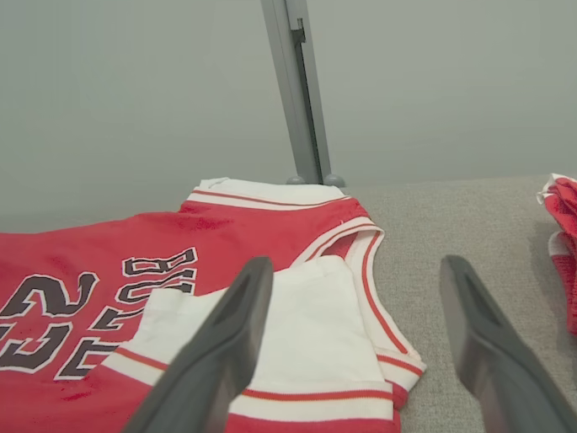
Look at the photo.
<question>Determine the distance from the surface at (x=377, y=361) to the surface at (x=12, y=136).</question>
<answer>About 93.6 centimetres apart.</answer>
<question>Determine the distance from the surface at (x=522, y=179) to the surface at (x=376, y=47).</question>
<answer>About 36.2 centimetres apart.</answer>
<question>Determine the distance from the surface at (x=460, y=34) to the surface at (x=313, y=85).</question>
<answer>About 24.4 centimetres apart.</answer>
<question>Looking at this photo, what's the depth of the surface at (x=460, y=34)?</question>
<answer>The camera is 60.4 centimetres from the surface at (x=460, y=34).</answer>
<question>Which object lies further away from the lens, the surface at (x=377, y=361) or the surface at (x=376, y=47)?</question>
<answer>The farther one is the surface at (x=376, y=47).</answer>
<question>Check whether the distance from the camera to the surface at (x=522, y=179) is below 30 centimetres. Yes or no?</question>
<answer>No.</answer>
